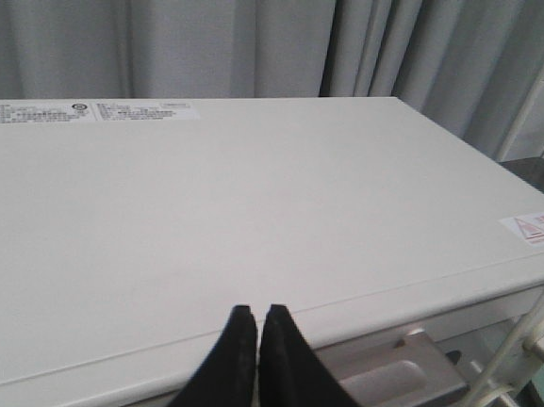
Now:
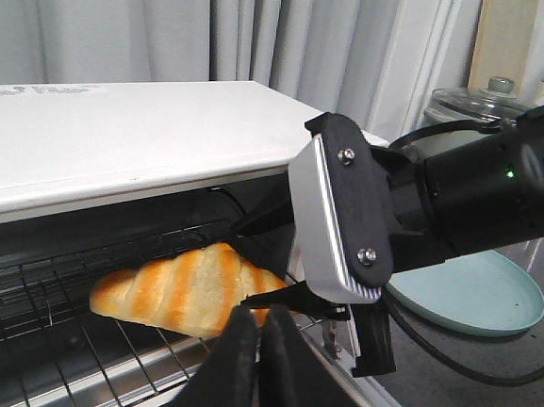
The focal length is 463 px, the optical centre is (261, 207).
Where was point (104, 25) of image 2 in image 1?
[203, 5]
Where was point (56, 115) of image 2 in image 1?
[118, 168]
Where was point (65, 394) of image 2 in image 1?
out of view
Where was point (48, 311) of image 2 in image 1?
hidden
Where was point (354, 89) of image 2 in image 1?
[501, 88]
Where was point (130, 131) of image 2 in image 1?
[223, 210]
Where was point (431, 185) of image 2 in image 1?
moved
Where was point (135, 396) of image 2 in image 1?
out of view
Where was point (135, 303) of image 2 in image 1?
out of view
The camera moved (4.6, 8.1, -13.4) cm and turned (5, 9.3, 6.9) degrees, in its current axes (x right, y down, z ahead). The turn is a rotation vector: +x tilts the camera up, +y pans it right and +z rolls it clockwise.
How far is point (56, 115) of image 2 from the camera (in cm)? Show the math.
Same point in image 1: (118, 168)
Lens distortion: small
With the camera's turn undone = (118, 168) rotated by (-5, -9.3, -6.9) degrees = (30, 231)
Shift in y = 231 − 115 = 116 px
Pixels from centre = 231 − 207 = 24 px
Depth = (focal length × move down − pixels from centre × move ahead) ÷ shift = (463 × 8.1 − 24 × (-13.4)) ÷ 116 = (3750.3 − (-321.6)) ÷ 116 = 4071.9 ÷ 116 = 35.1 cm
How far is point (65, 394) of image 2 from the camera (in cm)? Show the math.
Same point in image 1: out of view, so can't triangulate
Estimated depth ≈ 36.1 cm
